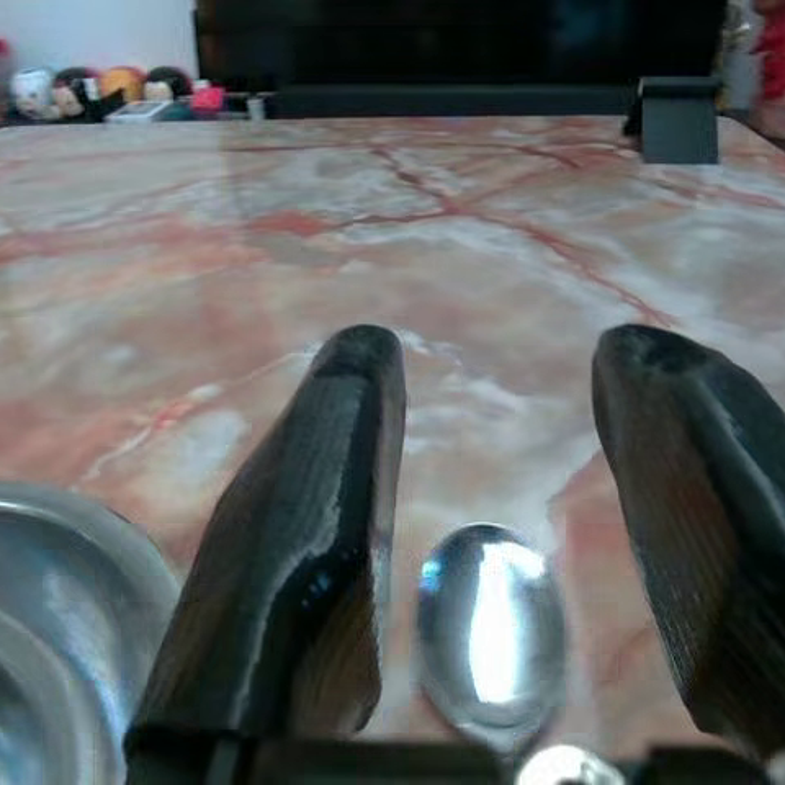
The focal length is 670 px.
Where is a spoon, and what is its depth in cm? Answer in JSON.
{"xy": [489, 632], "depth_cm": 16.6}
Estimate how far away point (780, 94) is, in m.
1.249
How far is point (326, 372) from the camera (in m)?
0.080
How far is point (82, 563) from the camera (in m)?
0.159
